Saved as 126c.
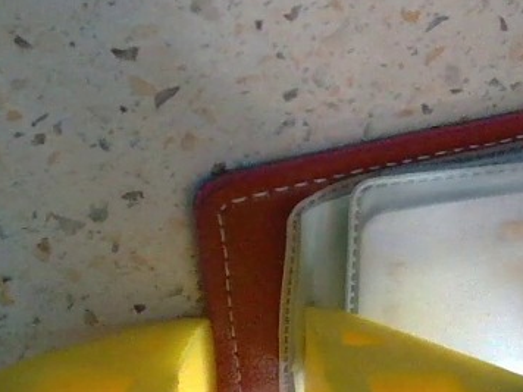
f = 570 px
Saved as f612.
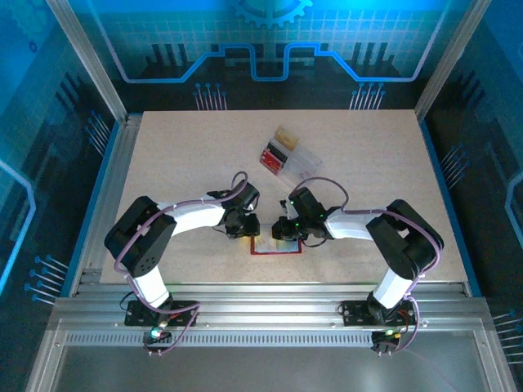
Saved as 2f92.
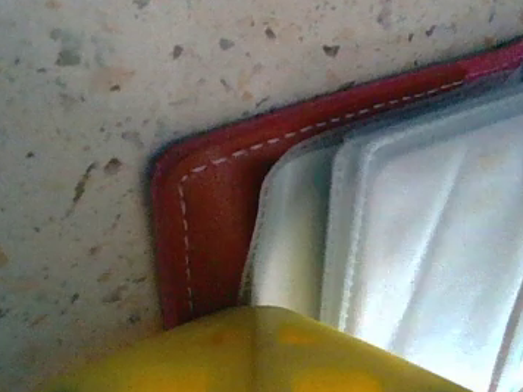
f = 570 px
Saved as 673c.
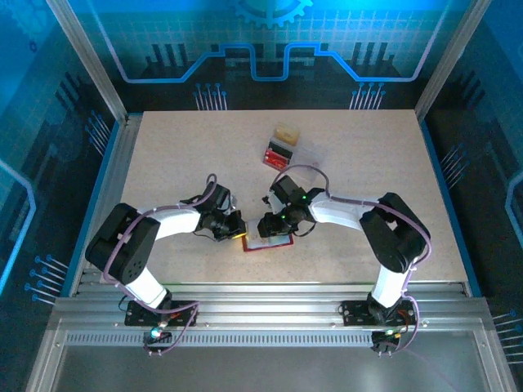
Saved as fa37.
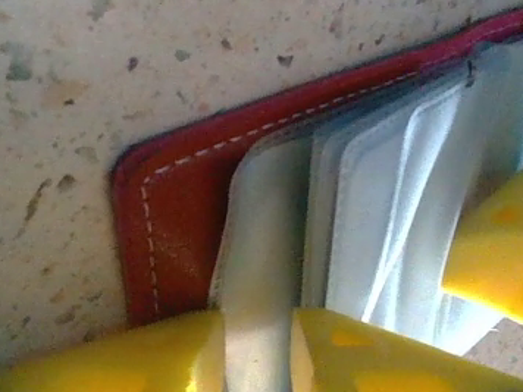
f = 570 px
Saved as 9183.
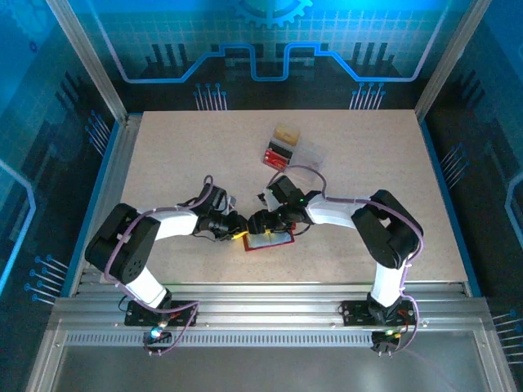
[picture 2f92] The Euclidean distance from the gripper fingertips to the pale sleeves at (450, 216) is 1.5 inches.
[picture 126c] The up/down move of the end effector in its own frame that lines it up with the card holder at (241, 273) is 0.6 inches up.
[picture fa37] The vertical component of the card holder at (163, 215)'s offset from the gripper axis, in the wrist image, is 1.0 inches up.
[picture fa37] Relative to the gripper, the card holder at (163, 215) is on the left.
